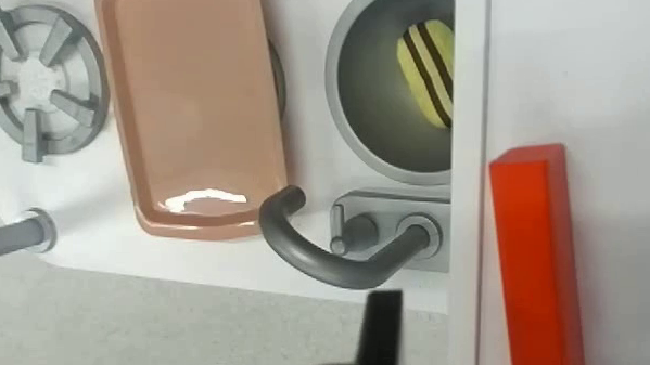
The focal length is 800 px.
I need to know which is nearer the camera, the block at (536,310) or the striped yellow toy at (430,73). Answer in JSON.
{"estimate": "block"}
Give an estimate of the distance between the striped yellow toy at (430,73) and the spot at (603,86). Report lengths in cm. Answer in JSON.
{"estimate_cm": 43.7}
Between the curved tap at (338,266) and the pink tray at (196,93), which is at greater depth? Answer in JSON.
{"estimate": "pink tray"}
What is the depth value of the sink at (391,147), in cm? Answer in JSON.
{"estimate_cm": 65.1}
